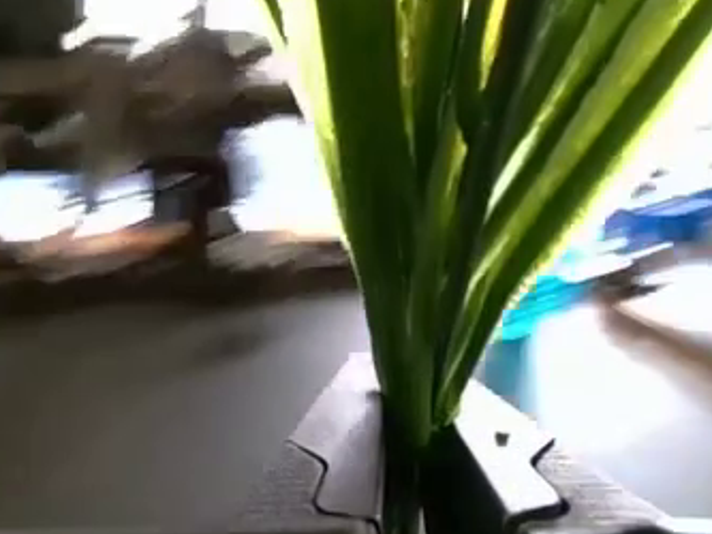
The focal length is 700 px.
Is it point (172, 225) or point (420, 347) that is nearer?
point (420, 347)

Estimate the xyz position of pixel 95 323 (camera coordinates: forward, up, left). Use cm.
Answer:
(55.0, -4.5, 20.6)

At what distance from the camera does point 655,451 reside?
45.5 centimetres

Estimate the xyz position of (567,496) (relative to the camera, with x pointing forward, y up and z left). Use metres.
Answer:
(0.064, -0.021, -0.019)

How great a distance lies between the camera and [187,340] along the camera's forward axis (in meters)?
0.538

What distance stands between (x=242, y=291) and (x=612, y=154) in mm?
571

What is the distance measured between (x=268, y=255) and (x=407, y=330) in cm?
58.7

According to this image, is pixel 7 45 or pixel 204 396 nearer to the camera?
pixel 7 45

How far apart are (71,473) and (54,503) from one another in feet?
0.081

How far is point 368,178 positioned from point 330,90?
1.1 centimetres

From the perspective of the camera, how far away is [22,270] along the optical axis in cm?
57.9

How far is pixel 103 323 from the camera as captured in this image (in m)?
0.552

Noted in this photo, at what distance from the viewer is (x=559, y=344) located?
0.595 m

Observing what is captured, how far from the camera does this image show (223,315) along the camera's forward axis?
0.589 metres

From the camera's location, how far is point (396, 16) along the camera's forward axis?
0.247 feet

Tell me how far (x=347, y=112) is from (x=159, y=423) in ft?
1.294

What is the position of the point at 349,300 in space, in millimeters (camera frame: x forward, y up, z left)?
(642, -30, 6)

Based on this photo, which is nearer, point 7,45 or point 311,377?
point 7,45

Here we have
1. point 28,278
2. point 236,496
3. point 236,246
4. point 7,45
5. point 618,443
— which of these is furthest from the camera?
point 236,246

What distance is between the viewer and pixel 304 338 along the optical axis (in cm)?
56.0

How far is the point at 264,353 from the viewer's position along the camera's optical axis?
1.743ft

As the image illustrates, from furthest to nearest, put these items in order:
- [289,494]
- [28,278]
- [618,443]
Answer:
[28,278] → [618,443] → [289,494]

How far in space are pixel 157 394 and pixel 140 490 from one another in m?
0.098
